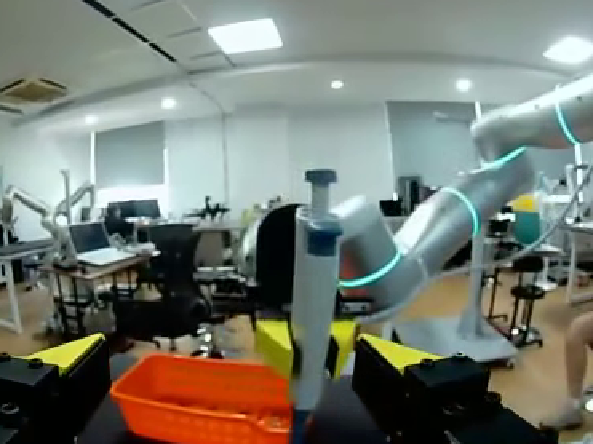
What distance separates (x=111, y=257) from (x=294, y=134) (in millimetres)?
3776

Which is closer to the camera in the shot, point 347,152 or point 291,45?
point 291,45

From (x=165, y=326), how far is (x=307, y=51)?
3.08 m

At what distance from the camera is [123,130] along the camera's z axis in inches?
209.48

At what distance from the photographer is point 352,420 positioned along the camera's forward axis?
0.49m

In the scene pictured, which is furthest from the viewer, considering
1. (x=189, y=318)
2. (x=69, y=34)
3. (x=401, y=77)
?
(x=401, y=77)

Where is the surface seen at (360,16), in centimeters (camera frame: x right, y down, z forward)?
(64.2, -176.9, 255.7)

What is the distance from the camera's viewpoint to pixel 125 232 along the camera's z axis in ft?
15.68

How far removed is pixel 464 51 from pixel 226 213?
12.823 feet

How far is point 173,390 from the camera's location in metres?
0.54

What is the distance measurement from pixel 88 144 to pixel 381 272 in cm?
663.1

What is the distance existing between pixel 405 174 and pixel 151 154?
4221 mm

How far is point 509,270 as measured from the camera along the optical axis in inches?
157.91

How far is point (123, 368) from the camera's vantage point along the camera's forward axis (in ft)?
2.04

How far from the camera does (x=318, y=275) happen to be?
0.17m

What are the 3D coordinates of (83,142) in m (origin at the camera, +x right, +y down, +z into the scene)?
(-3.998, -1.539, 5.432)

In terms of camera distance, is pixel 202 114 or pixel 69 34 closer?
pixel 69 34

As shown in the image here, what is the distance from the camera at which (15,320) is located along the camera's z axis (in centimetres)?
212.3

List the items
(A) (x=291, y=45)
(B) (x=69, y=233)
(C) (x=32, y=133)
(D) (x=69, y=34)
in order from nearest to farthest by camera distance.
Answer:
(B) (x=69, y=233)
(D) (x=69, y=34)
(A) (x=291, y=45)
(C) (x=32, y=133)

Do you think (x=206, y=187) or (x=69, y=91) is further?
(x=206, y=187)

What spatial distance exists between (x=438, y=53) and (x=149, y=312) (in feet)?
12.38

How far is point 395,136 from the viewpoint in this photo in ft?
16.92

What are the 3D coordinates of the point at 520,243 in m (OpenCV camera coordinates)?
(1.688, 0.162, 2.128)
